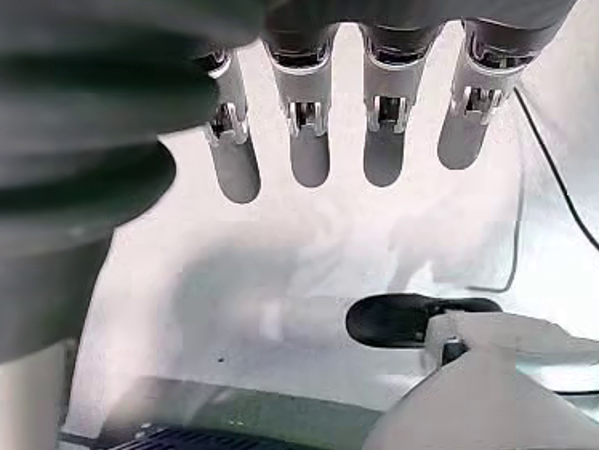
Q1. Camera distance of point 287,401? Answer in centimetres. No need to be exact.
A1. Around 64 centimetres.

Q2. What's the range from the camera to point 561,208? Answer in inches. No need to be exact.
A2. Around 23 inches.

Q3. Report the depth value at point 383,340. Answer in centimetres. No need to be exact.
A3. Around 40 centimetres.

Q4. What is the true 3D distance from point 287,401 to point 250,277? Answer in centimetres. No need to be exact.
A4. Around 17 centimetres.

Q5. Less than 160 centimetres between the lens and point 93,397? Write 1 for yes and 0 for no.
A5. 1

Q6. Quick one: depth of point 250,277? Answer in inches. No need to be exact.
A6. Around 26 inches.

